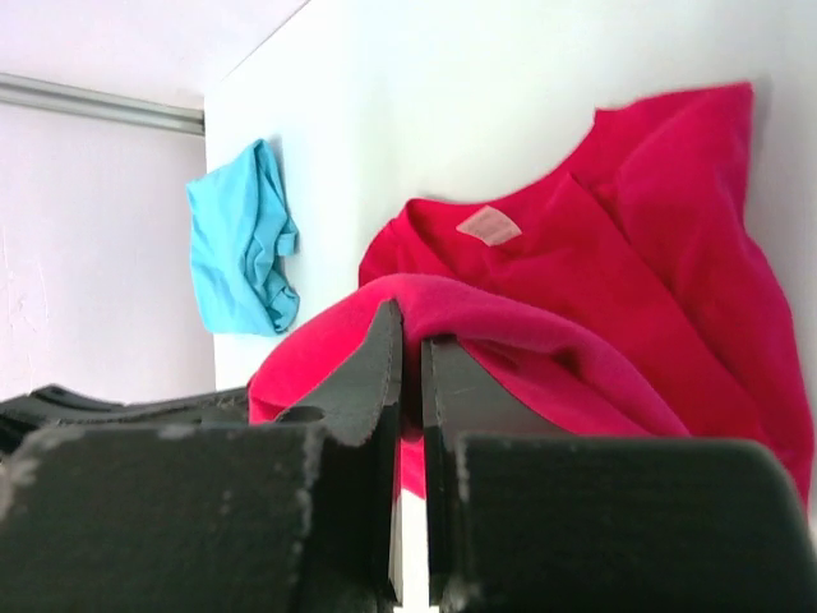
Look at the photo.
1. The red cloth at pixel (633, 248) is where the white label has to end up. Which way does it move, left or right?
right
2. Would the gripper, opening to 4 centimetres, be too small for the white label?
no
